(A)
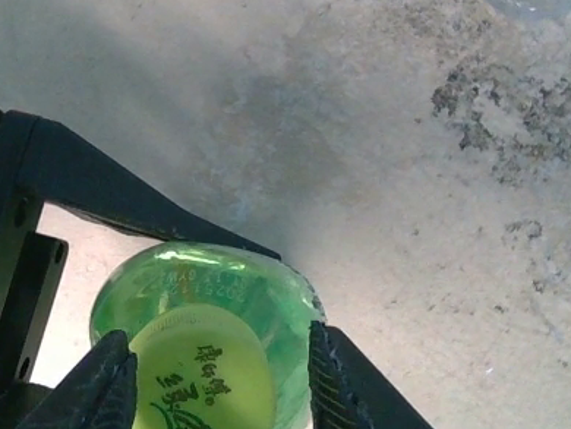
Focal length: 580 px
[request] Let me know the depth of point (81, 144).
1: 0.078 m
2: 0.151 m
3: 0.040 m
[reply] 2
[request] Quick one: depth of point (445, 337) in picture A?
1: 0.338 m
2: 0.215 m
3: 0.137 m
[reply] 1
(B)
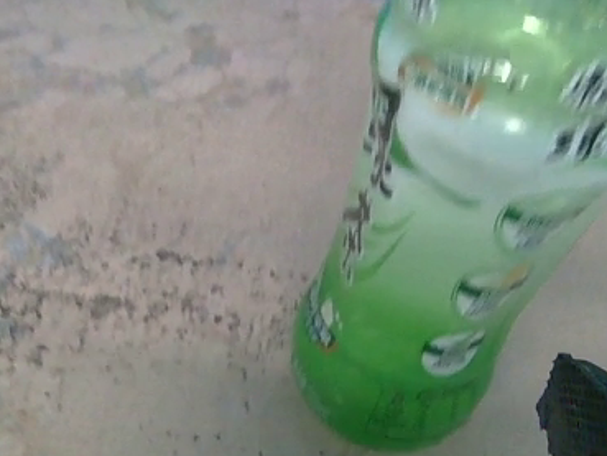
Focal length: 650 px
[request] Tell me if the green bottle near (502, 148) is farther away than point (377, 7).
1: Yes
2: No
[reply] 2
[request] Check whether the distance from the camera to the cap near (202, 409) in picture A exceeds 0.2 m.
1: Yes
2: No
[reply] 2
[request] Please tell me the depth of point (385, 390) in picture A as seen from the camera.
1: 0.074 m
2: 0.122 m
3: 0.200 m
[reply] 1
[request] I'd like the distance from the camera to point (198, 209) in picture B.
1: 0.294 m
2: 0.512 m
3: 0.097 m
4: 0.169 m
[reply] 1
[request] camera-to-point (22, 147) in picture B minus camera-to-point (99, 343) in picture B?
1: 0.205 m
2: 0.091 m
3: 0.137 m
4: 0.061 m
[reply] 4
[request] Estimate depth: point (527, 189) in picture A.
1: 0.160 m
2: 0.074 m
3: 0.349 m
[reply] 3
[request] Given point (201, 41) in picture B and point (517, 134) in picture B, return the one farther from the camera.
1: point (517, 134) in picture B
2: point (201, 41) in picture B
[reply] 2
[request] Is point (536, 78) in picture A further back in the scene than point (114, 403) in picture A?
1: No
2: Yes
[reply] 2
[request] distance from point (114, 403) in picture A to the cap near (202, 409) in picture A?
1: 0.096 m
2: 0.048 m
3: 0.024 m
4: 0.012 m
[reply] 3
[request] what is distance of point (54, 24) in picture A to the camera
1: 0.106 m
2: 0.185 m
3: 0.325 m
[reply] 3
